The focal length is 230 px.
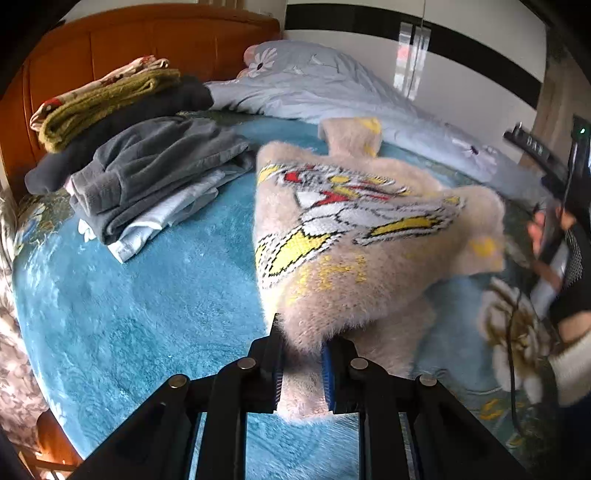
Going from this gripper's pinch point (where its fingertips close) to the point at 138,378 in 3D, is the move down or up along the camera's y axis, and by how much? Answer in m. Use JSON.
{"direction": "down", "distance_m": 0.048}

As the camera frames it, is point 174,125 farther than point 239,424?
Yes

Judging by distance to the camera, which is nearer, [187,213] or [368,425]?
[368,425]

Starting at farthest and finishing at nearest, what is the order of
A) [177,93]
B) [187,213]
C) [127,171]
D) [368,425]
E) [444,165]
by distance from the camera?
[444,165] > [177,93] > [187,213] > [127,171] > [368,425]

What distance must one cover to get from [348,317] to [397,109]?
2.763ft

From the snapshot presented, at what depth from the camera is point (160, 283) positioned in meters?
0.17

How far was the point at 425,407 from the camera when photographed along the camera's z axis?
50mm

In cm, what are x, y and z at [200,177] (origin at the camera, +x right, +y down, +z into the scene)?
(-11.4, -9.7, 23.8)

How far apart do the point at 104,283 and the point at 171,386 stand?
0.597 feet

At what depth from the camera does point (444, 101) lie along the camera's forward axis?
1.06m

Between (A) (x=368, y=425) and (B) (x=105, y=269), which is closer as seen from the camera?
(A) (x=368, y=425)

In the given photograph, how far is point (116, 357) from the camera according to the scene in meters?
0.12

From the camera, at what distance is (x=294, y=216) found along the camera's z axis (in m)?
0.15

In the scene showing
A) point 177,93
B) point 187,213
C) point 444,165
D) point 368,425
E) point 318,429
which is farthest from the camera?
point 444,165

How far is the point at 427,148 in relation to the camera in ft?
1.48

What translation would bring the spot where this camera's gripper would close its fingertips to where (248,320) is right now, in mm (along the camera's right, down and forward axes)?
(-34, 7, 21)

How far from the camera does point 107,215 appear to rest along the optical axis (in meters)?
0.15

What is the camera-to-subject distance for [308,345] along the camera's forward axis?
92 millimetres

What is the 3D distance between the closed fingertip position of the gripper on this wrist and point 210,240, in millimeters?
122

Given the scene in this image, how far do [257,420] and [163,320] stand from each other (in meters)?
0.10

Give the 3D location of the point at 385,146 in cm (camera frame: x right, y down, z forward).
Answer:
(21.0, -27.0, 46.5)

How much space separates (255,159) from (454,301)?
300mm

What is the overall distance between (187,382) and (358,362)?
6.1 cm

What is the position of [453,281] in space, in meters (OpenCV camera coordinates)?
(0.150, 0.021, 0.182)

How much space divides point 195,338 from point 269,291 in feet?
0.23

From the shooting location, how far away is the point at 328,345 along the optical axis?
0.291 feet

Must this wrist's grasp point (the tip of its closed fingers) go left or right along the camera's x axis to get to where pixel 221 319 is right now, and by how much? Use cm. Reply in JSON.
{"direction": "left", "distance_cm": 5.3}
